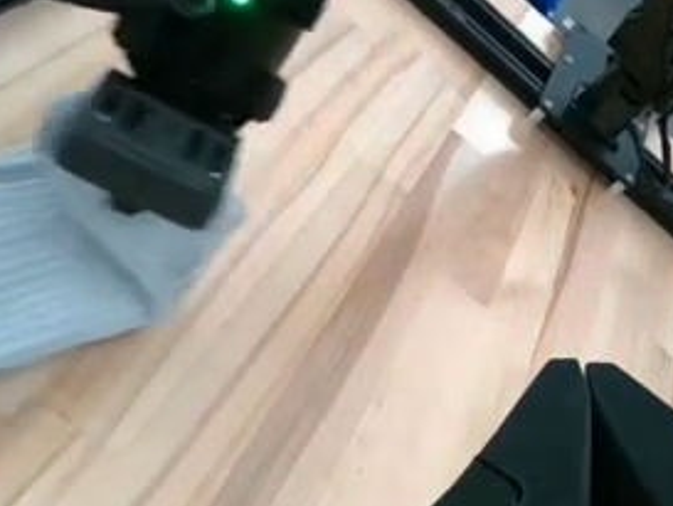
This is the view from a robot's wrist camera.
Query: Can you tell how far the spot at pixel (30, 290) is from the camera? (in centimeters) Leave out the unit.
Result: 38.7
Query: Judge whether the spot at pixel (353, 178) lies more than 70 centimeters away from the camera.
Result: nope
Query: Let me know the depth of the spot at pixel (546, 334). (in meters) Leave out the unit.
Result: 0.578
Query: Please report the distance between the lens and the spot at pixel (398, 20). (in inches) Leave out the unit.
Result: 27.9
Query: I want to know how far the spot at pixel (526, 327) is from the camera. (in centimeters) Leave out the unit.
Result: 57.1
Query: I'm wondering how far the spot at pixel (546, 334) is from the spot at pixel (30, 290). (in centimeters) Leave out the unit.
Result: 34.7
